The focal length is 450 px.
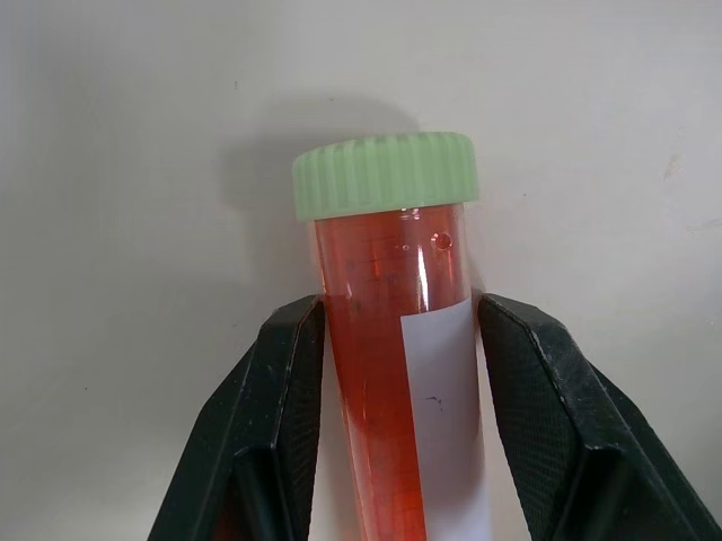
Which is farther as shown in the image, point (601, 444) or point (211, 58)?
point (211, 58)

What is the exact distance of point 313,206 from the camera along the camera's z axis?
0.088 meters

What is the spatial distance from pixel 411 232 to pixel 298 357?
3.1 cm

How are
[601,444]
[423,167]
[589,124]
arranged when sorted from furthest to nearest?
1. [589,124]
2. [423,167]
3. [601,444]

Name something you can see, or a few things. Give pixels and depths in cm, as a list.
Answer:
- loose test tube [388,371]: 8.8 cm

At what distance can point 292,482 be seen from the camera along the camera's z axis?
69 mm

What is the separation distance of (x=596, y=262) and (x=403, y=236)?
0.053 meters

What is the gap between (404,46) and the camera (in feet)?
0.329

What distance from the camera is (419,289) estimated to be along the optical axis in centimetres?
8.7

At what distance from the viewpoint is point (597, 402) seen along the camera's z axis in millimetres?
64

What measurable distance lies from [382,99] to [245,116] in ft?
0.103

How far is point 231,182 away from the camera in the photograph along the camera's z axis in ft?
0.337

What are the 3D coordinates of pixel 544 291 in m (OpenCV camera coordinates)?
(0.043, 0.005, 0.105)

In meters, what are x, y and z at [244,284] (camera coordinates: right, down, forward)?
(-0.028, 0.003, 0.105)

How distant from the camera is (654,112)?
0.105 meters

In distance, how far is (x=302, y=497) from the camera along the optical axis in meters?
0.076

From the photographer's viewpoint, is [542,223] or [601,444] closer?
[601,444]
